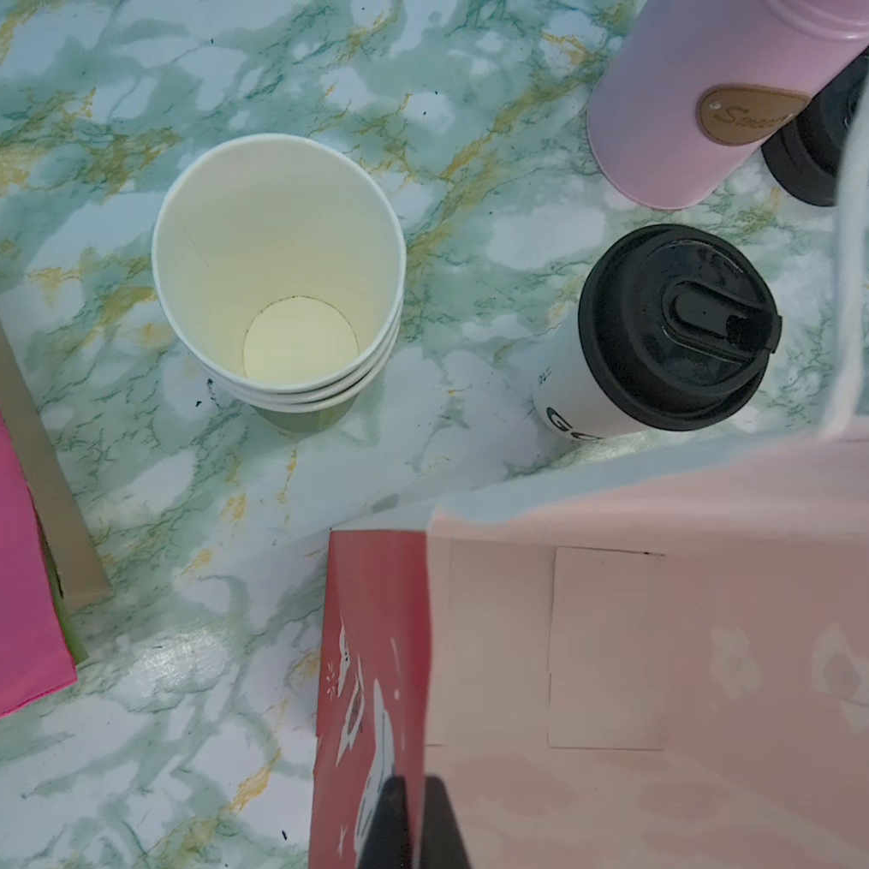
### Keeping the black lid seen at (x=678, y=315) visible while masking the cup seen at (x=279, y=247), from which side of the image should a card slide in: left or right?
left

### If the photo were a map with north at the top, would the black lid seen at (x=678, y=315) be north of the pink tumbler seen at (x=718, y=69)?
no

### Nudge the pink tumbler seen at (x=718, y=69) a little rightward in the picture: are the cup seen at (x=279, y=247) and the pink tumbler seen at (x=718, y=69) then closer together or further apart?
further apart

